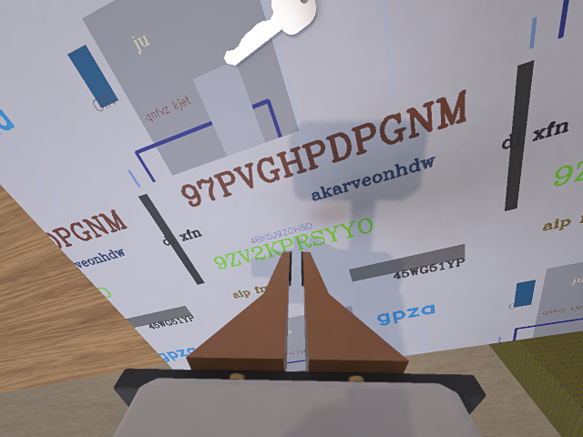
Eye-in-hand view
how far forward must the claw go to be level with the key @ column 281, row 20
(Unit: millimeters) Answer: 32
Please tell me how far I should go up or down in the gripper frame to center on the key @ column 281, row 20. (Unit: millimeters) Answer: up: 116
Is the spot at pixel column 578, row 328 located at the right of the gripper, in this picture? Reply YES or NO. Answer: YES
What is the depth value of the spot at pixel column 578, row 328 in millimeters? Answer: 187
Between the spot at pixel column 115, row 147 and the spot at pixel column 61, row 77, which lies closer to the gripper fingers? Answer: spot at pixel column 115, row 147
